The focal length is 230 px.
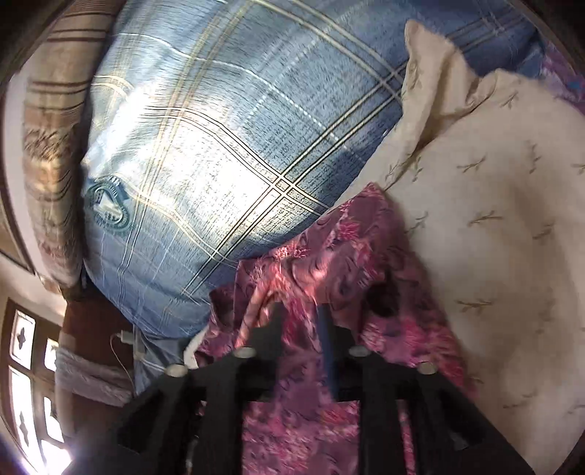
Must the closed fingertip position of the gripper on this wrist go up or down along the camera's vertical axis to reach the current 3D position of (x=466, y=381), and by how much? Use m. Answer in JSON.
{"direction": "down", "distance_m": 0.046}

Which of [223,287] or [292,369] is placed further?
[223,287]

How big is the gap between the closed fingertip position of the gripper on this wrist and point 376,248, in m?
0.071

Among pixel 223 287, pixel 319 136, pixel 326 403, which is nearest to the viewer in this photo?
pixel 326 403

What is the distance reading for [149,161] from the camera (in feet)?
0.761

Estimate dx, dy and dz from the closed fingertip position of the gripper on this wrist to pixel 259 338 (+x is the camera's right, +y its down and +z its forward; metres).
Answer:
(-0.018, 0.002, -0.037)

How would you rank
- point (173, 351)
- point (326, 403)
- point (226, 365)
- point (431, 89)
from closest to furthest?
1. point (226, 365)
2. point (431, 89)
3. point (326, 403)
4. point (173, 351)

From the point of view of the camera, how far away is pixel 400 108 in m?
0.156

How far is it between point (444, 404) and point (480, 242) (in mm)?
111

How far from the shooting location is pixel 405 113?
5.64 inches

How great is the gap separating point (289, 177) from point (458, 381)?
0.235 metres

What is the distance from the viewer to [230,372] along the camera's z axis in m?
0.068

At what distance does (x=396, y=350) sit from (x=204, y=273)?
323 mm

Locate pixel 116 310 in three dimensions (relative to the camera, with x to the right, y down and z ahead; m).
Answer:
(-0.659, 0.222, 0.607)

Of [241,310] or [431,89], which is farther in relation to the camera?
[241,310]

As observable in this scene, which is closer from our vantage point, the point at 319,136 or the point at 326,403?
the point at 326,403

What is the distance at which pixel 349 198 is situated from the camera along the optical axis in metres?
0.223

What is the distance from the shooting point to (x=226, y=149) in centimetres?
21.9

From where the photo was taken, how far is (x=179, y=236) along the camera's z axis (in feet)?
1.043

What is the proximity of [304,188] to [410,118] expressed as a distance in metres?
0.133

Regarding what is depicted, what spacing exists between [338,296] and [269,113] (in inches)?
6.89

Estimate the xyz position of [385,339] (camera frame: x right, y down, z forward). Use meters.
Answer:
(0.062, 0.063, 0.140)

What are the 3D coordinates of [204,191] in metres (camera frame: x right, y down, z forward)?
(-0.116, -0.073, 0.260)

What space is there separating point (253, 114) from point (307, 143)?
0.062m

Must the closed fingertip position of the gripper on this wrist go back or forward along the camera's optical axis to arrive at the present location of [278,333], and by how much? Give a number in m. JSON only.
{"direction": "back", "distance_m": 0.032}

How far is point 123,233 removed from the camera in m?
0.334

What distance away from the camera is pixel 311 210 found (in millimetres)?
256
